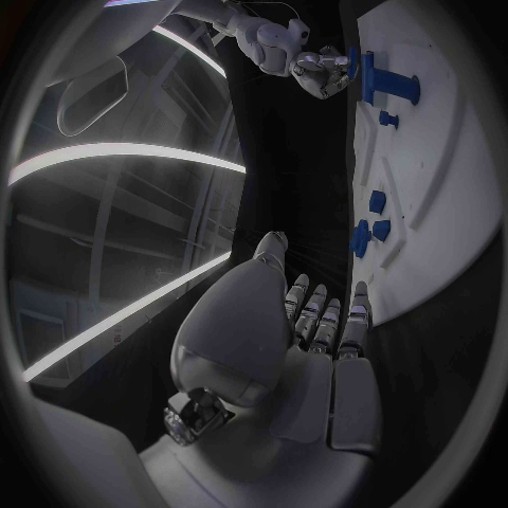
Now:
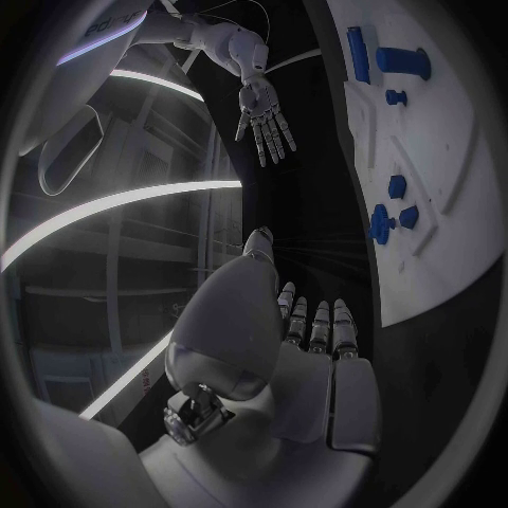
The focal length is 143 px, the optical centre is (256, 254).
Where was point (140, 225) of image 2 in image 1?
[138, 181]
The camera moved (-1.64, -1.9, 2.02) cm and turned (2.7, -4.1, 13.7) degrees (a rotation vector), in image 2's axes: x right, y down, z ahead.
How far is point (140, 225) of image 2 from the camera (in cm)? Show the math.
Same point in image 1: (138, 181)
Lens distortion: too large to triangulate
Depth ≈ 169.5 cm
